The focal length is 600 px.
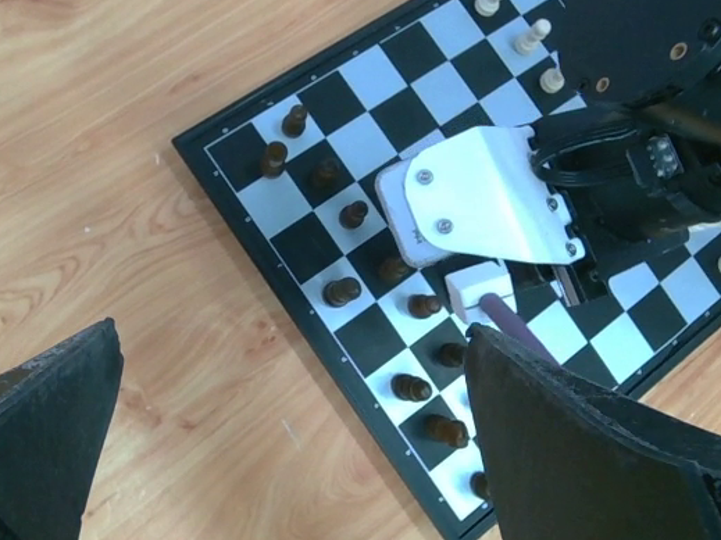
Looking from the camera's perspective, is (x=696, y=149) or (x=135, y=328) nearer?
(x=696, y=149)

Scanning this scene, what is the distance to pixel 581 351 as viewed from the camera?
422 mm

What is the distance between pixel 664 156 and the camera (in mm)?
230

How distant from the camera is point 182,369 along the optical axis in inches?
14.62

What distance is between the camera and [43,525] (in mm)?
97

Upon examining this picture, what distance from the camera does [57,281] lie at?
0.36 meters

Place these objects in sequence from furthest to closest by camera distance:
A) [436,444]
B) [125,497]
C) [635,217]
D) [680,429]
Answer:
[436,444], [125,497], [635,217], [680,429]

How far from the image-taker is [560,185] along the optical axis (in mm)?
255

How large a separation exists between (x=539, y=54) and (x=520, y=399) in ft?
1.28

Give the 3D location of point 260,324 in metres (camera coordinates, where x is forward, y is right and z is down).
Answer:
(0.388, -0.066, 0.035)

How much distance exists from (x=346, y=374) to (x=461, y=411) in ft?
0.26

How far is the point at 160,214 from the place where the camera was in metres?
0.38

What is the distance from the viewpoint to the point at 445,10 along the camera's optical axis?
1.422 ft

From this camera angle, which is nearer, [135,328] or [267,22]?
[135,328]

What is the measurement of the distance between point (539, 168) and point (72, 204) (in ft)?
0.92

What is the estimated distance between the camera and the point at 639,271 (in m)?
0.44

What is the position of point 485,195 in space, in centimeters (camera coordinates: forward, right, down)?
(22.4, 4.5, -2.7)

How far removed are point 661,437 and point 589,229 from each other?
0.19 meters

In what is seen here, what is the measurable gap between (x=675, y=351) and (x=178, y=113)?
0.38m

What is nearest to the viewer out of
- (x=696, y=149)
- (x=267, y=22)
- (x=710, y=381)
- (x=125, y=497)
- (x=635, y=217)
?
(x=696, y=149)

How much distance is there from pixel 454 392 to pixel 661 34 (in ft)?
0.90

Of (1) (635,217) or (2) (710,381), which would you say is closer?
(1) (635,217)

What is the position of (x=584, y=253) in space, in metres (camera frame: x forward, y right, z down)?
(0.253, 0.089, -0.007)
